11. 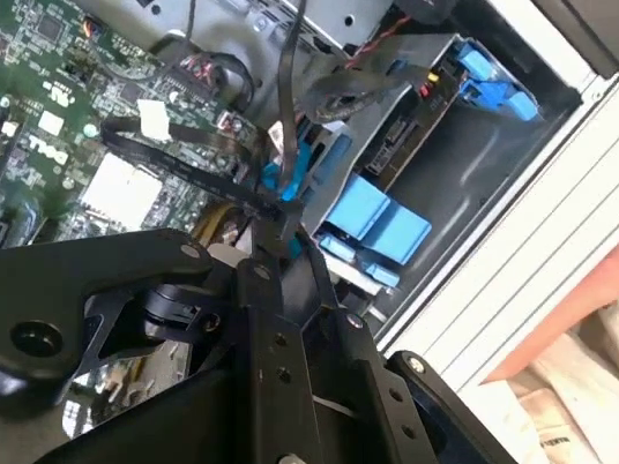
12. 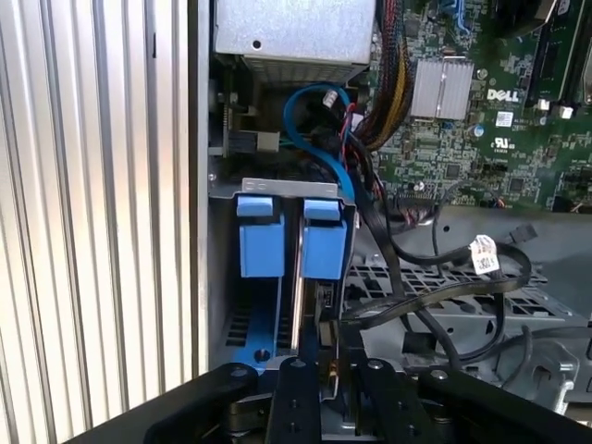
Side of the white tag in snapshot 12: right.
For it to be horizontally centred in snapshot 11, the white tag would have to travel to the right.
